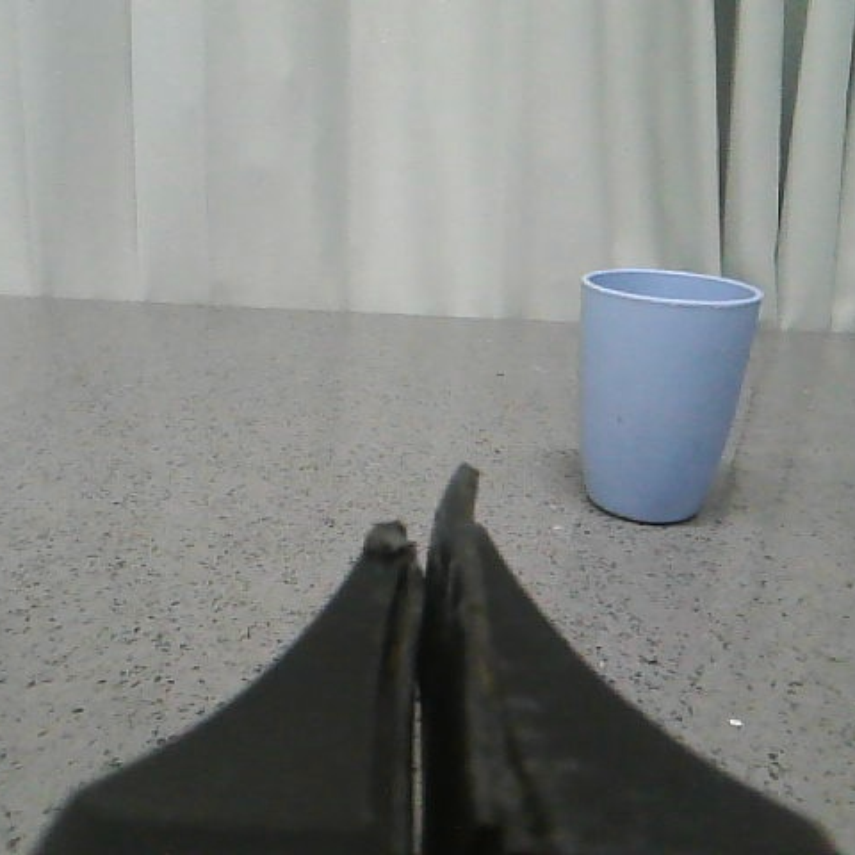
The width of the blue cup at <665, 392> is 7 centimeters.
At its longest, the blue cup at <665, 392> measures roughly 12 centimeters.
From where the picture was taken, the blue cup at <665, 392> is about 37 centimeters away.
